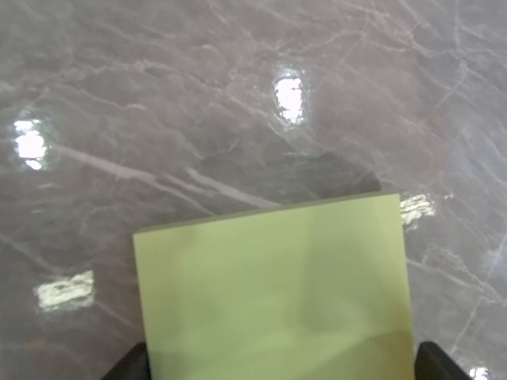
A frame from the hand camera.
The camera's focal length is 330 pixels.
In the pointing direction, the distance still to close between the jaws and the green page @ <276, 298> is 0.5 centimeters.
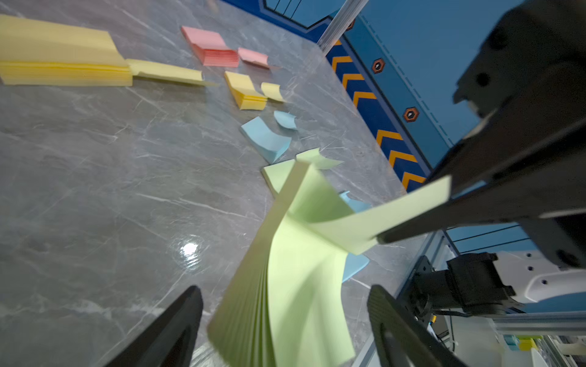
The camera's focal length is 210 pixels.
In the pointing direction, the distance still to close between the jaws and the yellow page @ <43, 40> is 19.5 centimeters.
